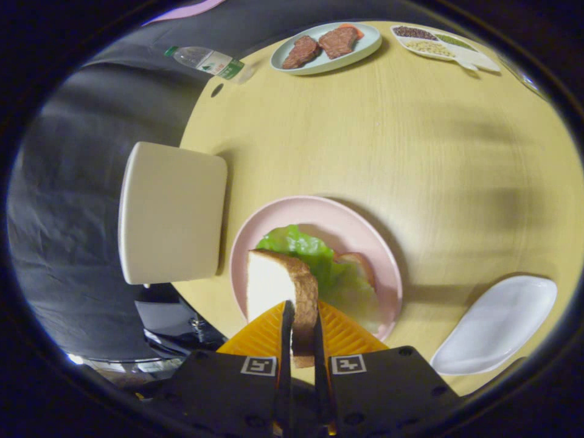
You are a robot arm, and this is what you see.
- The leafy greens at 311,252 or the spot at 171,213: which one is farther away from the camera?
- the spot at 171,213
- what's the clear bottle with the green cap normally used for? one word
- drinking
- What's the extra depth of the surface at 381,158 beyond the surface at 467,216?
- 5.2 centimeters
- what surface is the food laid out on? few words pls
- light wood-look tabletop
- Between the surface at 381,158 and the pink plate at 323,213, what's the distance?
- 8.6 centimeters
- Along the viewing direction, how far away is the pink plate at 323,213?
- 19.1 centimeters
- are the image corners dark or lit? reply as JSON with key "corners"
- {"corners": "dark"}
